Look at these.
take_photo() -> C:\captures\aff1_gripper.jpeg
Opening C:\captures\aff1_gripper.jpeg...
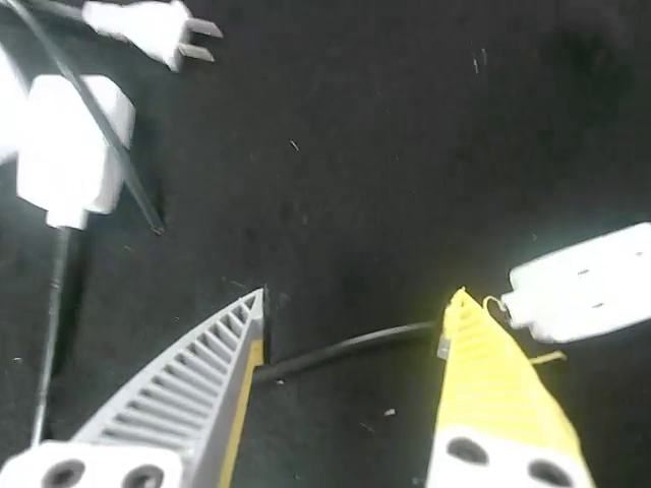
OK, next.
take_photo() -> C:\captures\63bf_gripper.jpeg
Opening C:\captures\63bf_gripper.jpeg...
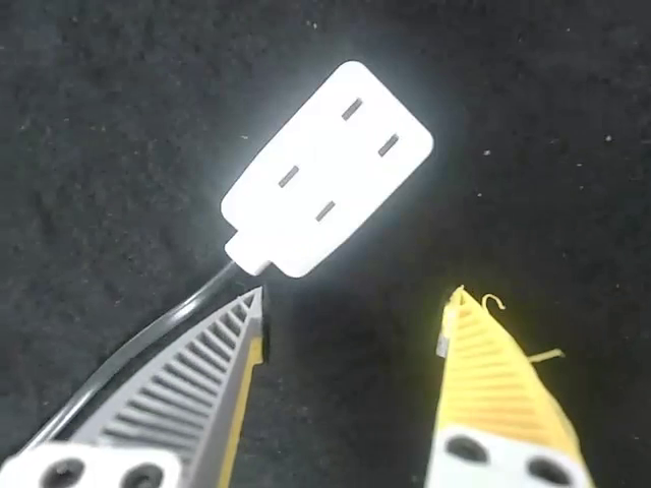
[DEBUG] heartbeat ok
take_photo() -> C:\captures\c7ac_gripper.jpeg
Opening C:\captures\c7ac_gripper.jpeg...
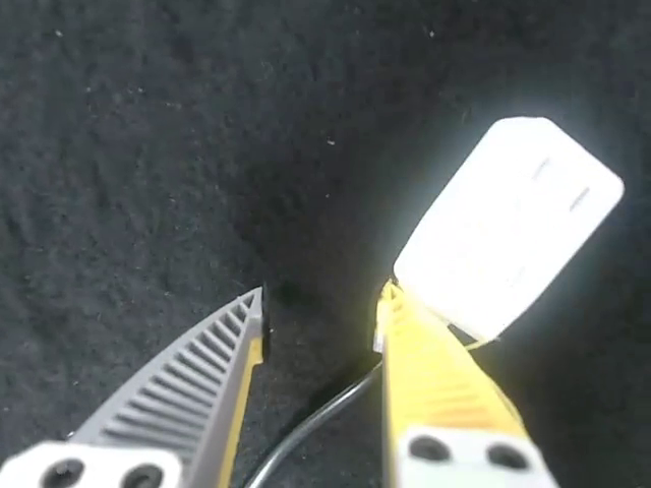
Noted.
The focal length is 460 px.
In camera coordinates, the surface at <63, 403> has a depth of 13.4 cm.
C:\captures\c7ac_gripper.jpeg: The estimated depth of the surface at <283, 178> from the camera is 12.5 cm.
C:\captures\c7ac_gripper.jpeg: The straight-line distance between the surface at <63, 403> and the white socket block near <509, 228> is 13.1 cm.
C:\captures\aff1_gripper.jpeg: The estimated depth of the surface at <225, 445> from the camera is 8.7 cm.
